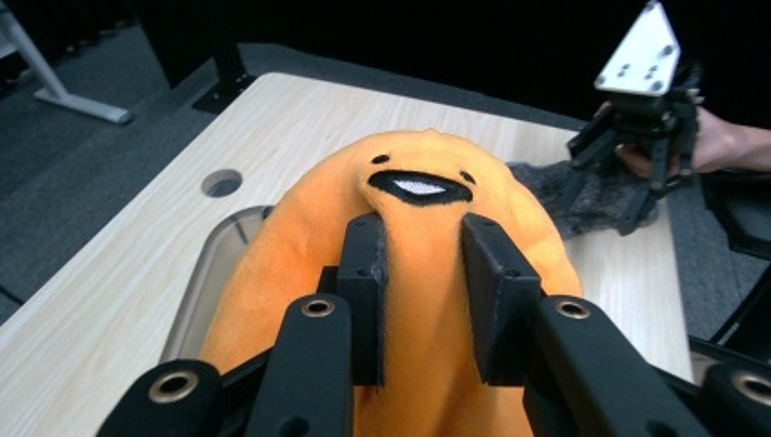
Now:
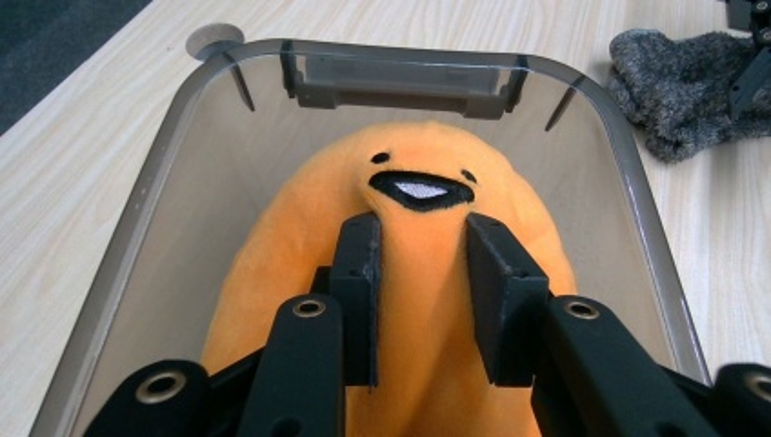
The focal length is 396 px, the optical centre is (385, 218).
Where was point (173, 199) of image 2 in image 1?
[204, 299]
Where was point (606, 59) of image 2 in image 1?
hidden
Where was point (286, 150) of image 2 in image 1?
hidden
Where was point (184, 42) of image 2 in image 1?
[199, 184]
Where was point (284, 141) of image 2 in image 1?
hidden
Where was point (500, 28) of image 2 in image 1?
hidden
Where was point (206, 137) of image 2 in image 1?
[221, 263]
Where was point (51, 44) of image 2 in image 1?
[75, 165]
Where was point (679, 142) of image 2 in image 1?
hidden
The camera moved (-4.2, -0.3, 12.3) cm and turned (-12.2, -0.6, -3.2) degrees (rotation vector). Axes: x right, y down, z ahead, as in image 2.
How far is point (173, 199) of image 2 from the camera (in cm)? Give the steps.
In image 1: (204, 299)
Lens distortion: small
With the camera's turn undone = (204, 299) rotated by (12.2, 0.6, 3.2) degrees = (210, 204)
Disparity in x = 210 - 173 = 37 px
Pixels from centre = 210 - 385 = -175 px
Depth = (focal length * move right - pixels from centre * move ahead) / disparity = (396 * (-4.2) - (-175) * 12.3) / 37 = (-1663.2 - (-2152.5)) / 37 = 489.3 / 37 = 13.2 cm
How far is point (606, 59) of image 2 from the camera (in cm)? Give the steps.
In image 1: hidden, so can't triangulate
Depth by eye ~ 34.5 cm
